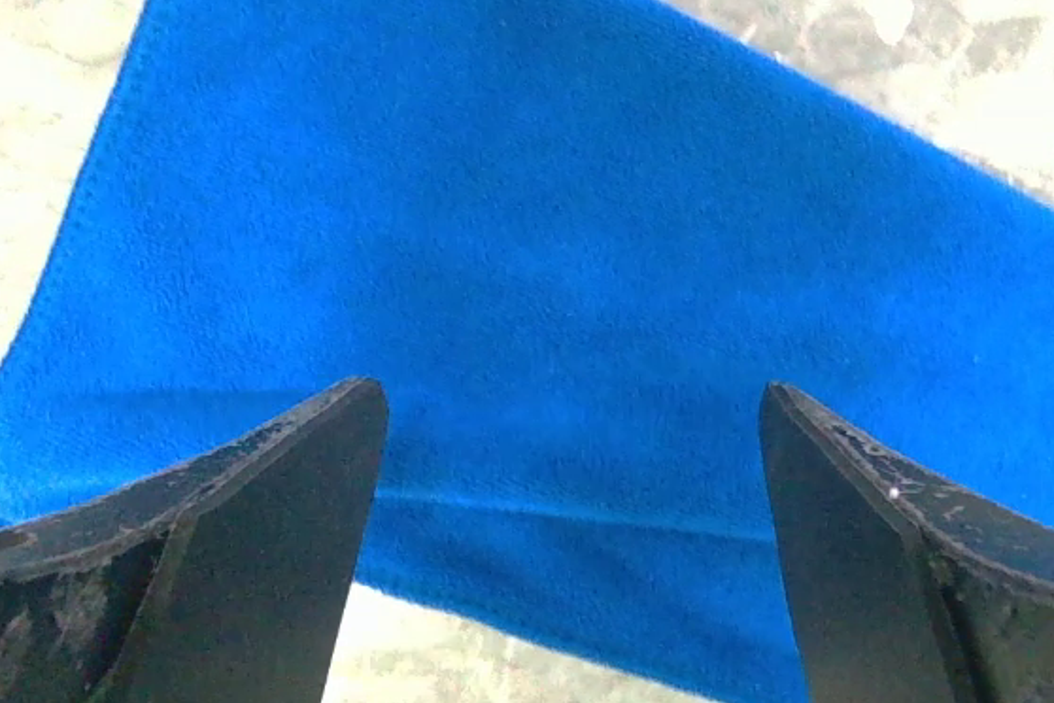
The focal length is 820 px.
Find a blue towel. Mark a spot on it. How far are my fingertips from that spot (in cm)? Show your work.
Where the fingertips would meet: pixel (568, 399), depth ~ 14.9 cm
Blue towel: pixel (456, 184), depth ~ 18.5 cm
Forward = object depth - fingertip depth = 18.5 - 14.9 = 3.6 cm
Right of the fingertips ~ -2.7 cm
Down from the fingertips ~ -4.5 cm
Straight-line distance = sqrt(forward**2 + right**2 + down**2) = sqrt(3.6**2 + (-2.7)**2 + (-4.5)**2) = 6.4 cm
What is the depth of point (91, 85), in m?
0.18
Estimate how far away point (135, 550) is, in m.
0.07
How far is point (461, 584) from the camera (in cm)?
19.7
